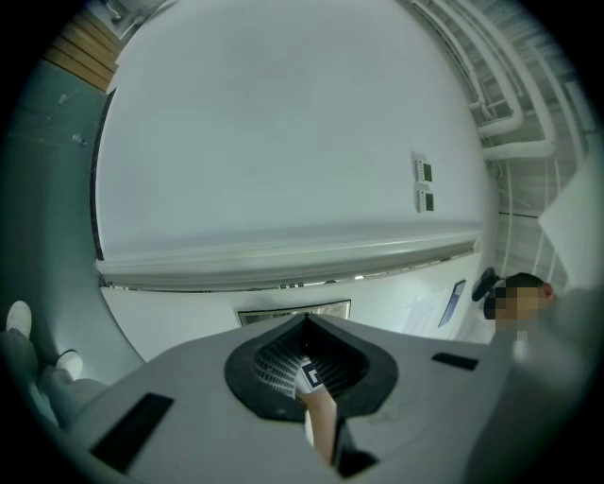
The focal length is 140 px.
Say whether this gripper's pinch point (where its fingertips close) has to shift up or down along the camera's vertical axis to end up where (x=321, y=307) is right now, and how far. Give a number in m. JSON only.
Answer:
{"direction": "down", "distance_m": 0.136}

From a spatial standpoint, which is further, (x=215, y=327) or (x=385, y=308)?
(x=385, y=308)

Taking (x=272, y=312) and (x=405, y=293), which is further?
(x=405, y=293)

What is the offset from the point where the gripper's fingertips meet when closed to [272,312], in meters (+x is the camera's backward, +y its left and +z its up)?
(-0.273, 0.095, -0.141)

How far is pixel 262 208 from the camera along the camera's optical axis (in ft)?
1.210

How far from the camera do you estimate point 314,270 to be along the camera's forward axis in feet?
1.331

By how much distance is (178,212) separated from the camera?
335mm

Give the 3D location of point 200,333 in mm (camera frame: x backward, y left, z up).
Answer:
(-376, 345, -300)

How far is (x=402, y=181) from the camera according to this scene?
412 mm

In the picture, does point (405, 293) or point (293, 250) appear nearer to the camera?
point (293, 250)

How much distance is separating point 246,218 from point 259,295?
0.212 meters

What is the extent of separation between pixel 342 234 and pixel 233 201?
31.9cm

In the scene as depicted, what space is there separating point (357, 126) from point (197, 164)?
1.616 ft

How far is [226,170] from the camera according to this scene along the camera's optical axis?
335mm

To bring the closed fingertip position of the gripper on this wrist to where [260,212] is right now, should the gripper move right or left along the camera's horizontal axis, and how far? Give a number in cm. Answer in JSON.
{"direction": "left", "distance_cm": 12.0}

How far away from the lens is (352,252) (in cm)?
41.4

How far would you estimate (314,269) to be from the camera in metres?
0.405

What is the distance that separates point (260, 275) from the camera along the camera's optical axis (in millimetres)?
387

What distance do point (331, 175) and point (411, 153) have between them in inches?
13.97

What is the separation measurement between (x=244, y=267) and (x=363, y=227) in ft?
1.215

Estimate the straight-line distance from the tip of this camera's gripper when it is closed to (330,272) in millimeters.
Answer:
312

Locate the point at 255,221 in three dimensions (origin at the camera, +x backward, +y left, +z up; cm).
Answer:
(-37.2, 12.8, 6.3)

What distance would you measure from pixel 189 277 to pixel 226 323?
181mm

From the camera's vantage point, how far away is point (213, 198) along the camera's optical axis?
1.132 ft

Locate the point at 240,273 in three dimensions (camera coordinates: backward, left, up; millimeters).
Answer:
(-380, 176, -81)
